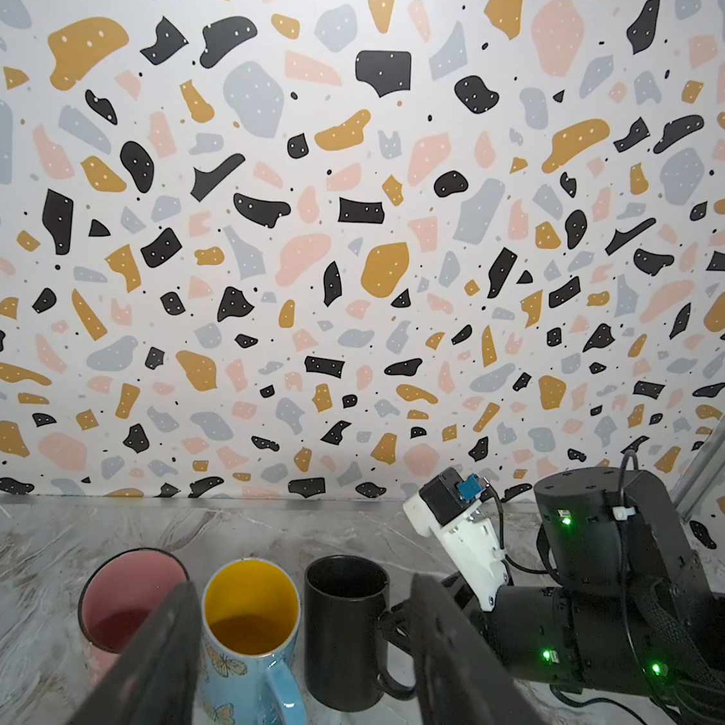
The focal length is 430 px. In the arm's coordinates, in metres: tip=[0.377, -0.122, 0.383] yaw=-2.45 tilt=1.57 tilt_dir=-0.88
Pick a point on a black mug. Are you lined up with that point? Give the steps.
Black mug: pixel (349, 678)
Where the gripper would land if lowered straight down: below the picture
Error right in the picture ≈ 0.096 m
Error up in the picture ≈ 0.170 m
Picture right, in the arm's axes = (cos(yaw), sin(yaw)) = (cos(-2.45), sin(-2.45)) = (-0.770, -0.638)
Picture up, in the arm's axes = (-sin(yaw), cos(yaw)) = (0.638, -0.770)
Move = error right × picture right + error up × picture up = 0.096 × (-0.770, -0.638) + 0.170 × (0.638, -0.770) = (0.035, -0.192) m
Goal = tip + move = (0.377, -0.122) + (0.035, -0.192) = (0.412, -0.314) m
Distance to move = √(0.035² + (-0.192)²) = 0.195 m
Lined up (within 0.02 m)? 0.195 ≥ 0.02, so no
